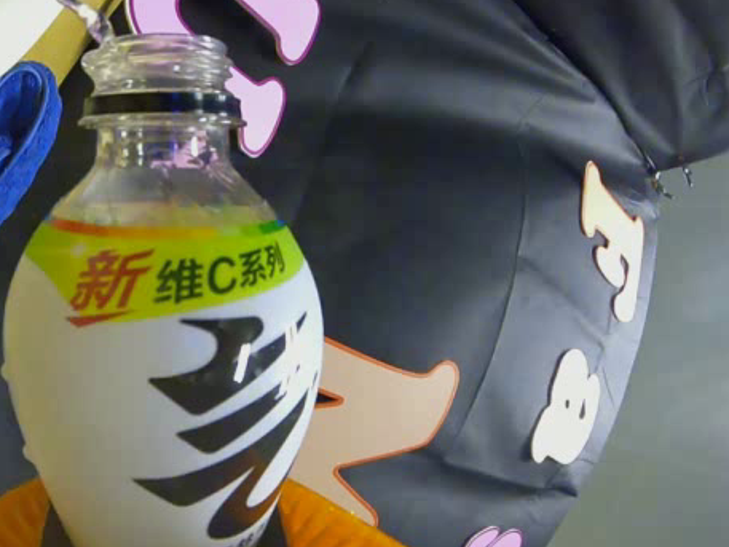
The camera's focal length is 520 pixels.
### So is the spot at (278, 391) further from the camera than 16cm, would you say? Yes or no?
no

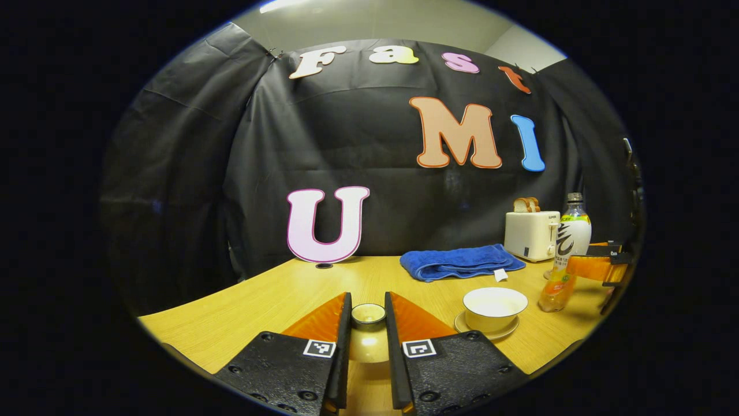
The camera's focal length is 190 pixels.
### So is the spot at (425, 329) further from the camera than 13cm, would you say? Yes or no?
no

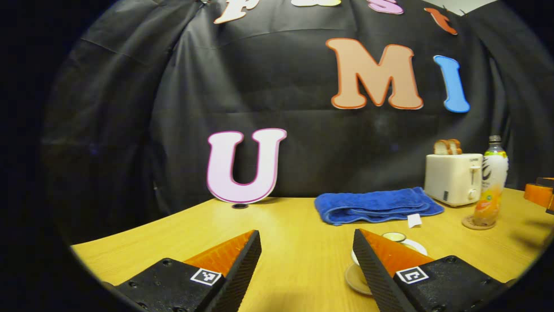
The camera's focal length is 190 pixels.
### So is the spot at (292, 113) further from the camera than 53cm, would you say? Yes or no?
yes

